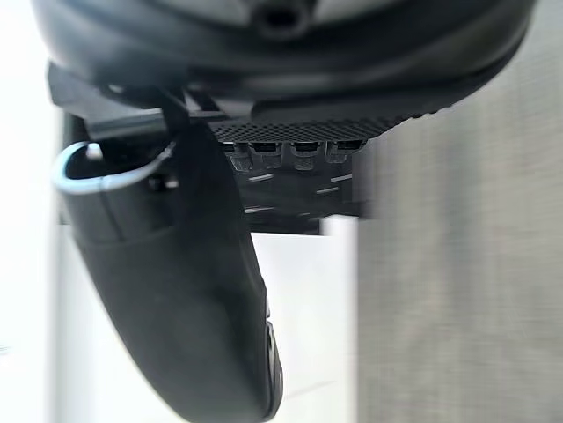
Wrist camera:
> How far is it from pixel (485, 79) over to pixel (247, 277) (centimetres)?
7.0 centimetres
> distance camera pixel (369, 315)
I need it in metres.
0.801 metres
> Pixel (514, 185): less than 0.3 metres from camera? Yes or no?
No
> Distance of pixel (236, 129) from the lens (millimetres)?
78 millimetres
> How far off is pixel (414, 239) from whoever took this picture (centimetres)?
69.9 centimetres
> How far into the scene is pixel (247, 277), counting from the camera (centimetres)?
6.4 centimetres
